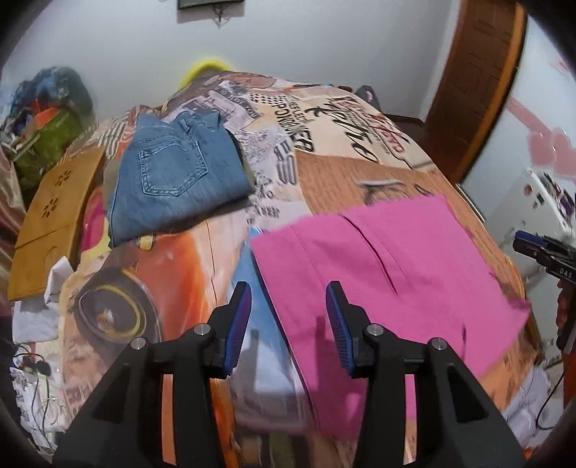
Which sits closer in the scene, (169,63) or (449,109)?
(169,63)

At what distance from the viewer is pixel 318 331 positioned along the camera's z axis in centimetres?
15.0

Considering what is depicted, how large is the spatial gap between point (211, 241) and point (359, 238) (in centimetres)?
18.0

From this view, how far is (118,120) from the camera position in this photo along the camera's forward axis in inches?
25.20

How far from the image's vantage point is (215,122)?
15.15 inches

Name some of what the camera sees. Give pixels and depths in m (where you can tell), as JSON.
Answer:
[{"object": "bed", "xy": [172, 273], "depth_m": 0.230}, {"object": "pink pants", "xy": [389, 273]}]

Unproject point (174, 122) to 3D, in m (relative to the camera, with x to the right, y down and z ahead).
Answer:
(-0.244, -0.234, 0.385)

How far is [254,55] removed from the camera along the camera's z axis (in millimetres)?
1104

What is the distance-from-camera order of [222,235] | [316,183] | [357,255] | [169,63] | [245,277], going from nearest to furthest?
[357,255], [245,277], [222,235], [316,183], [169,63]

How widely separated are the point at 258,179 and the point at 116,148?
0.660 m

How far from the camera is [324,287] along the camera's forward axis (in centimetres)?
17.0

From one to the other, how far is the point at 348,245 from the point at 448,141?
89.03 inches

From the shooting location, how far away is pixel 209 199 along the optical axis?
28.4 cm

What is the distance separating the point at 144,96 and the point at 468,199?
226.2 centimetres

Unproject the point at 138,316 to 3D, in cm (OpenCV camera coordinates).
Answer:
(-16.2, 9.1, 18.6)

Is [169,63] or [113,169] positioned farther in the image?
[169,63]

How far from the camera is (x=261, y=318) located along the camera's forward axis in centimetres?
18.1

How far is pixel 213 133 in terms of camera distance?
0.349 meters
